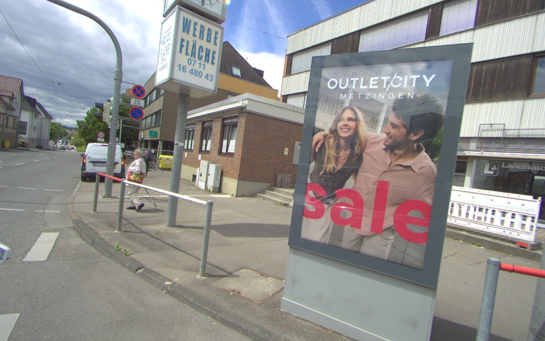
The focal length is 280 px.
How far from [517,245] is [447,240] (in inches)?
233

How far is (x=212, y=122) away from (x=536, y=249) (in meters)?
13.9

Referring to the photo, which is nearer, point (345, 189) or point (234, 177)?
point (345, 189)

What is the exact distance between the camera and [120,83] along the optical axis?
8787 millimetres

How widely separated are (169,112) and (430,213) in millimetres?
29283

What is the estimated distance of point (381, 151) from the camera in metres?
2.58

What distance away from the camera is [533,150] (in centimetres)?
1009

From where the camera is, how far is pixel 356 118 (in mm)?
2690

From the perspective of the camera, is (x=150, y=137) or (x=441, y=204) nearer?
(x=441, y=204)

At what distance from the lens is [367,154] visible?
263cm

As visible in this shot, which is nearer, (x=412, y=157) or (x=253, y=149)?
(x=412, y=157)

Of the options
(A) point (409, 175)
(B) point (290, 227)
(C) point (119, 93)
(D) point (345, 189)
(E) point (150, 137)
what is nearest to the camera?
(A) point (409, 175)

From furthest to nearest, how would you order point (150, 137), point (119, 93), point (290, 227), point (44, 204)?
point (150, 137) → point (119, 93) → point (44, 204) → point (290, 227)

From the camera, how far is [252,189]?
12289 mm

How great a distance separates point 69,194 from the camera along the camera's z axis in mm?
9399

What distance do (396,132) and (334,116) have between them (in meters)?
0.60

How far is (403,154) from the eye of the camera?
2467mm

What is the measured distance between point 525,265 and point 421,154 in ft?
16.9

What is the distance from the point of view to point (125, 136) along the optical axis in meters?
44.6

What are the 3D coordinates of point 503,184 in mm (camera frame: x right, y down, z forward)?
(11752, 295, 14296)

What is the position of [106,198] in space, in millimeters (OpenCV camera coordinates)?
(-5264, 613, 8827)

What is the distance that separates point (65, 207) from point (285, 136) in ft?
28.2

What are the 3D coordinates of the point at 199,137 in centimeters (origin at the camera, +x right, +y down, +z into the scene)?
(-447, -237, 1694)
